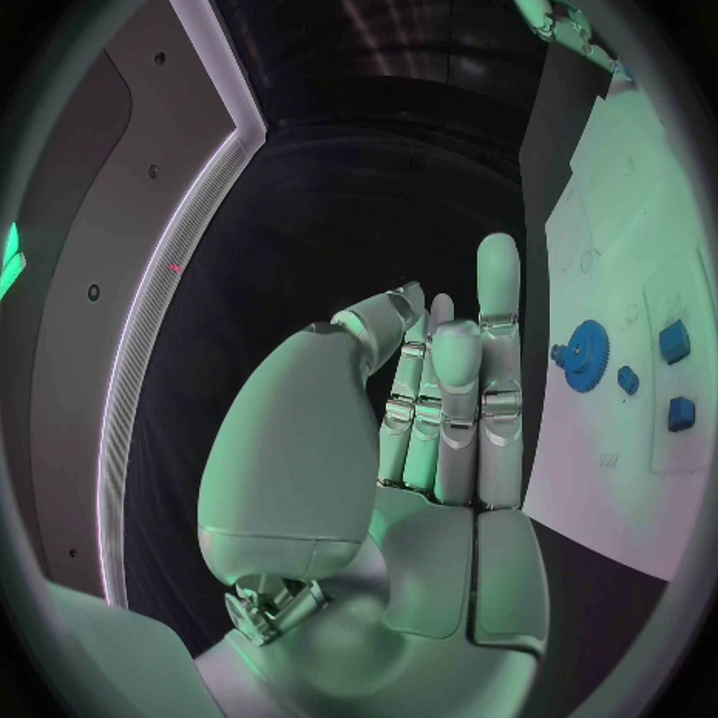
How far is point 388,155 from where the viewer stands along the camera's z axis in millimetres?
864

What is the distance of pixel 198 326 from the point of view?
3.071 feet

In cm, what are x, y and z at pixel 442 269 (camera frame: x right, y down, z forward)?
(26.8, -23.2, 61.9)

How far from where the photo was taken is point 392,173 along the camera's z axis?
31.95 inches

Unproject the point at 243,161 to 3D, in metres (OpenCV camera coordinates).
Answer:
(-1.078, -1.476, 1.443)

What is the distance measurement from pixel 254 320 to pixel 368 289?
489mm

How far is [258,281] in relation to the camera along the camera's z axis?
0.863m

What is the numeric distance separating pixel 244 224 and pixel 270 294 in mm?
596

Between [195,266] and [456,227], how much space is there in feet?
5.174

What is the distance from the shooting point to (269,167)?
4.004ft

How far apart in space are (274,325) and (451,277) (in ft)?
2.126

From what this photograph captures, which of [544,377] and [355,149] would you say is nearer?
[544,377]

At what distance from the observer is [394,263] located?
0.677 meters

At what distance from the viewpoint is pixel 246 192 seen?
47.68 inches

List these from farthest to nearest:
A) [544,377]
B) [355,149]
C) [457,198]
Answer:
[355,149] > [457,198] > [544,377]

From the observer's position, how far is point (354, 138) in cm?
100.3

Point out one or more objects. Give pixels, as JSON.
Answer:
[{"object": "gear", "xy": [584, 359]}]
